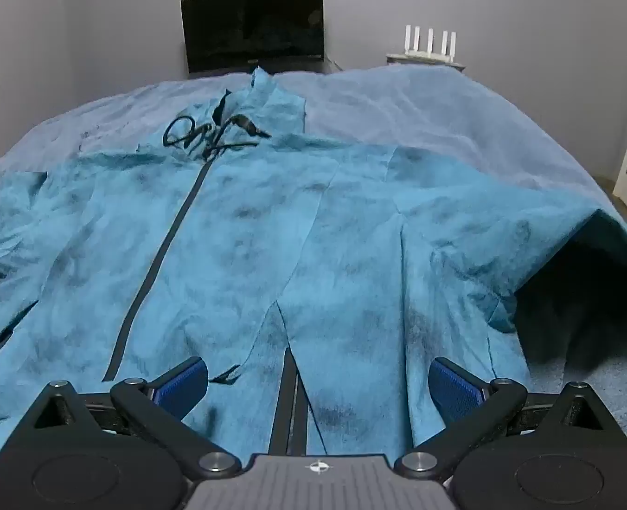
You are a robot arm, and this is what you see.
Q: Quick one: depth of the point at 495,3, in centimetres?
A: 140.9 cm, roughly.
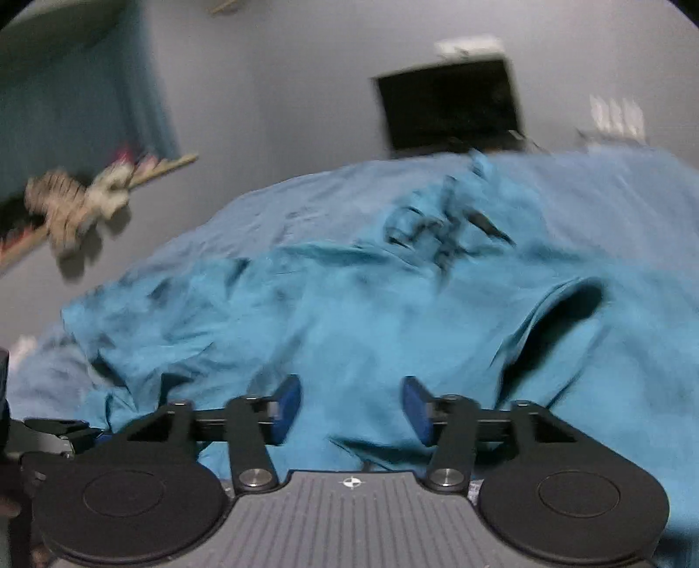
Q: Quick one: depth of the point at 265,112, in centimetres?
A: 219.7 cm, roughly.
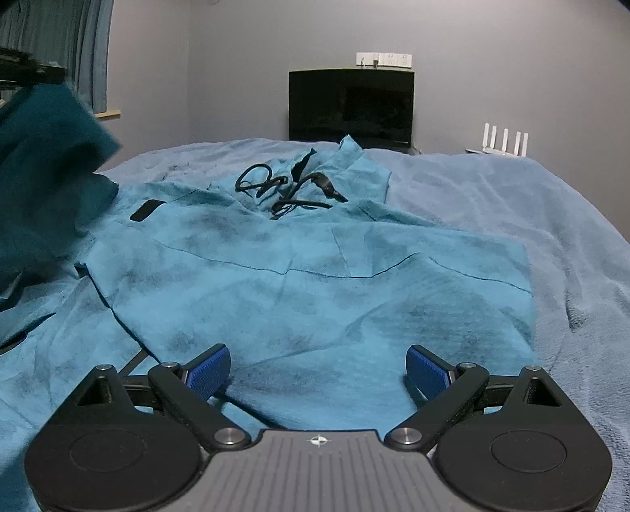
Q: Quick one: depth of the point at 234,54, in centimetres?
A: 190.4 cm, roughly.
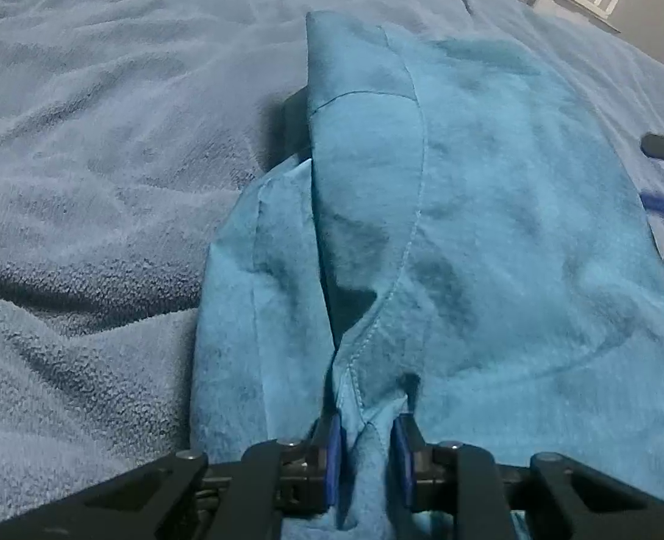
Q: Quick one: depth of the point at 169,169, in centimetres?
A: 24.2 cm, roughly.
